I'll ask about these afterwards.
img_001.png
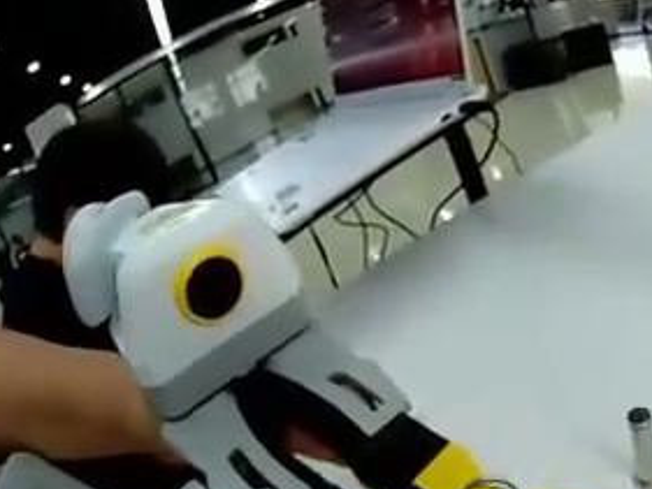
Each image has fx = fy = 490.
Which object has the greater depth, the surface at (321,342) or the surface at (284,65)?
surface at (284,65)
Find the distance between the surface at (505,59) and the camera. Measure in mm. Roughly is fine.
4699
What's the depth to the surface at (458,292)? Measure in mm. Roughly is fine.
448
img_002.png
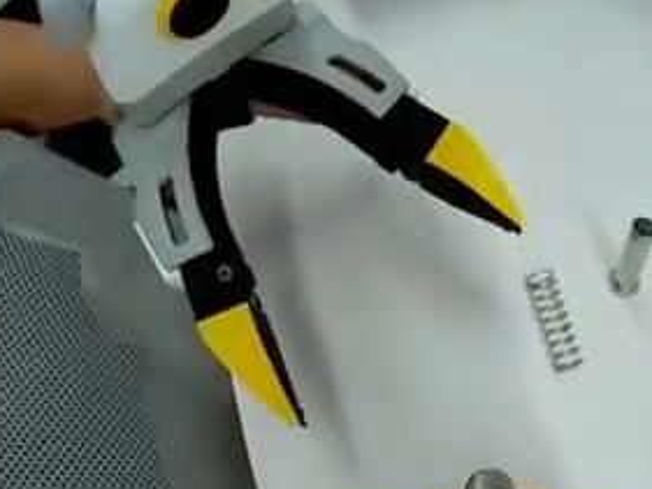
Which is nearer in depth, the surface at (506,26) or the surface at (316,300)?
surface at (316,300)
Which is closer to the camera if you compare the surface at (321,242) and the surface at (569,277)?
surface at (569,277)
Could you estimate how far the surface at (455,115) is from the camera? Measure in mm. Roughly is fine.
310
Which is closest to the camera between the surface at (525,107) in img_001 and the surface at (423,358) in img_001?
surface at (423,358) in img_001
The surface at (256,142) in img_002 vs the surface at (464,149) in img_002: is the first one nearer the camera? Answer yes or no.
no
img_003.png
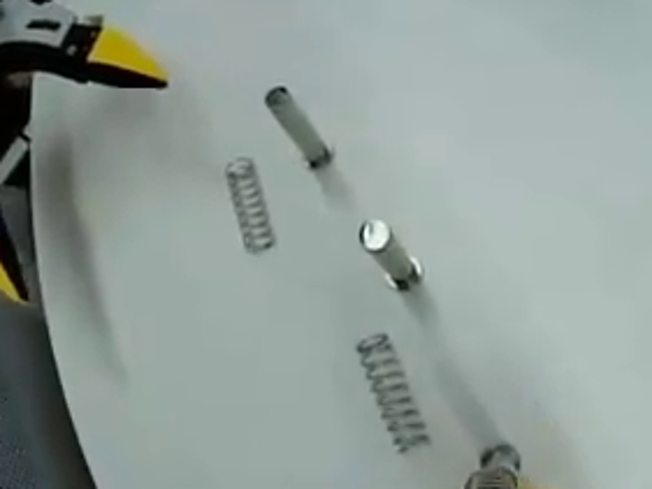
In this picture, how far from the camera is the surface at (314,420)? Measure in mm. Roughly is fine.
216
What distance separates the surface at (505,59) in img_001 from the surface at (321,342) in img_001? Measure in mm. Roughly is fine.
5252
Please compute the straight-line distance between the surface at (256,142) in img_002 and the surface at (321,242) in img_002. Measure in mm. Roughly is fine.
113
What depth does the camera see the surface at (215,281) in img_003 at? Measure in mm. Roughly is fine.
257
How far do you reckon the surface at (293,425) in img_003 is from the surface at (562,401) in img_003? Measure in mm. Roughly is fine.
122
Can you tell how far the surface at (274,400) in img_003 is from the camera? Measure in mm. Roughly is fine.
226
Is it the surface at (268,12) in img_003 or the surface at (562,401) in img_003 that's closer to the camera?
surface at (562,401) in img_003
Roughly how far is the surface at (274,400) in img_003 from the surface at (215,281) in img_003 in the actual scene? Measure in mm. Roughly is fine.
70
